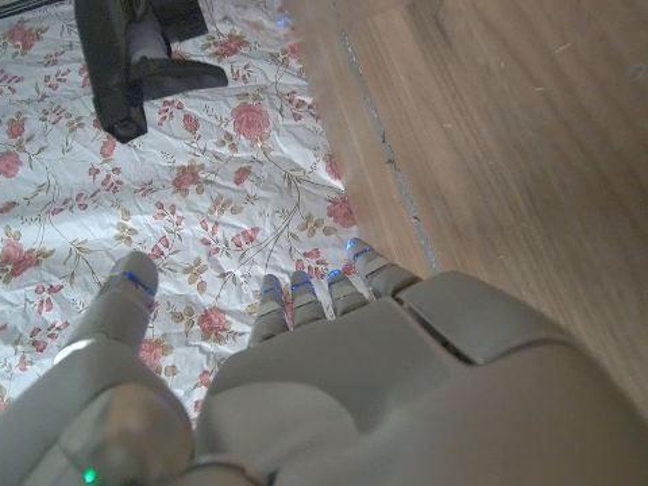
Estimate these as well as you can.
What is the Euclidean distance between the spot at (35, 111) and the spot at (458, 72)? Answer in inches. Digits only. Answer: 35.2
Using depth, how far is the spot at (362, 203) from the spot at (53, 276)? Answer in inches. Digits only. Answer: 23.1
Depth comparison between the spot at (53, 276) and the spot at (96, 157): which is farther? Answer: spot at (96, 157)
